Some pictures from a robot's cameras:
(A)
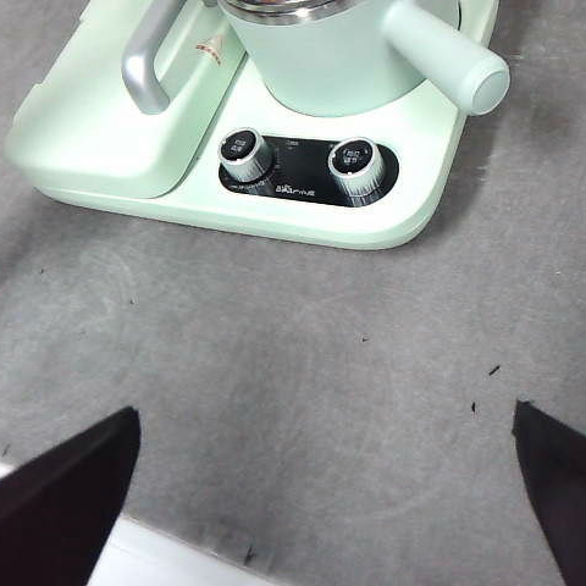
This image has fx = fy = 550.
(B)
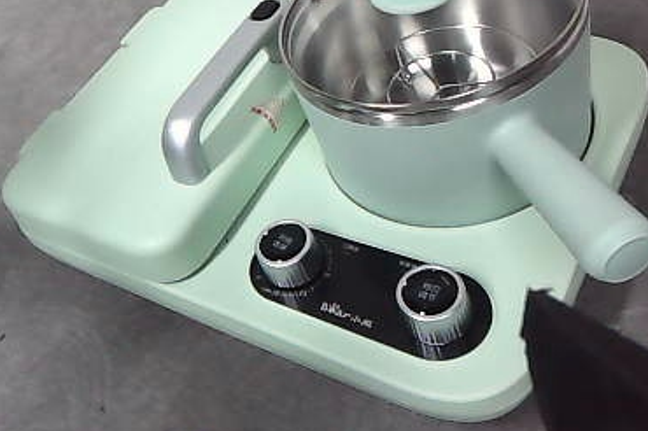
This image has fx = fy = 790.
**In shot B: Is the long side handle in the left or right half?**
left

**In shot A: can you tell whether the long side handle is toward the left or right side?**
right

